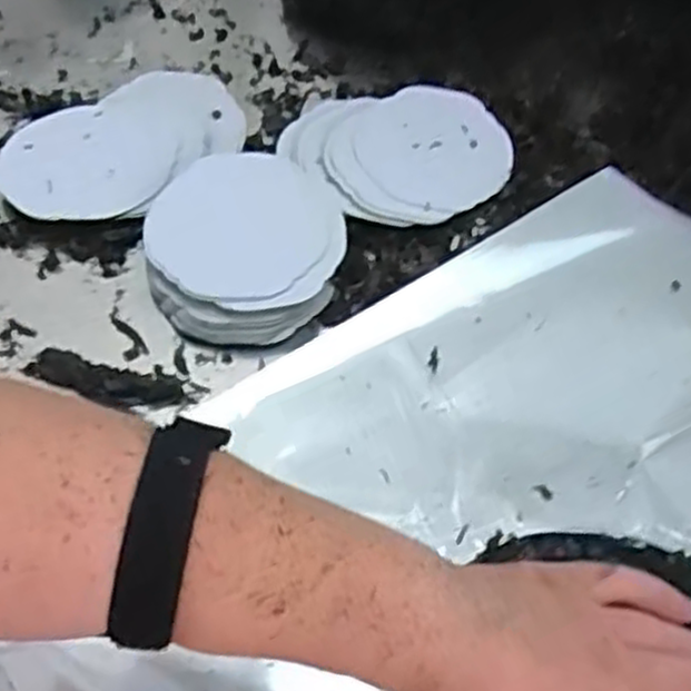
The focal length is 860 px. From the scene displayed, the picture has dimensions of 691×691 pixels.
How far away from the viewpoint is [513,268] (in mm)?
621

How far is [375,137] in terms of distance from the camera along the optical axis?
0.700m

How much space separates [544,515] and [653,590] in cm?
5.9

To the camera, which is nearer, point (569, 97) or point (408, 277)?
point (408, 277)

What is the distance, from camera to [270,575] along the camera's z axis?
0.288 m

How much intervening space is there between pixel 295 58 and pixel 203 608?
598mm

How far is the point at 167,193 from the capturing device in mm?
647

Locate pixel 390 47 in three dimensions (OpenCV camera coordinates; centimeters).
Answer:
(3.9, -26.3, 76.0)

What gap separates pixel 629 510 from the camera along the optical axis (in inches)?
16.83

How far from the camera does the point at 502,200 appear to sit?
67.7cm

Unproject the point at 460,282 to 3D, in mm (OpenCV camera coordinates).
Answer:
(82, -45, 616)

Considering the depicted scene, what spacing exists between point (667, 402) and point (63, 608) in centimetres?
41.6

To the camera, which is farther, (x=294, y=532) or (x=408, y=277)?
(x=408, y=277)

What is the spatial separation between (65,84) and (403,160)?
0.296 metres

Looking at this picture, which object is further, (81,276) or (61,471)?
(81,276)

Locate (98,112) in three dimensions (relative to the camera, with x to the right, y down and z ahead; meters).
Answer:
(-0.202, -0.190, 0.702)

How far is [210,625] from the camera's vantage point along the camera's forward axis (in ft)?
0.942

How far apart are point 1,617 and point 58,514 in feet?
0.144

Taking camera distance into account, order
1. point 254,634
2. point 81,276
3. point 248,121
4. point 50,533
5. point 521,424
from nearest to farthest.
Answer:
point 50,533 → point 254,634 → point 521,424 → point 81,276 → point 248,121

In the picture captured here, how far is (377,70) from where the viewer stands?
2.508ft

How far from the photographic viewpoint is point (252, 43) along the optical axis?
0.776 meters

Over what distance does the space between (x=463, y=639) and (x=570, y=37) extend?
0.628 metres

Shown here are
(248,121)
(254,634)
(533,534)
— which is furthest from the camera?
(248,121)
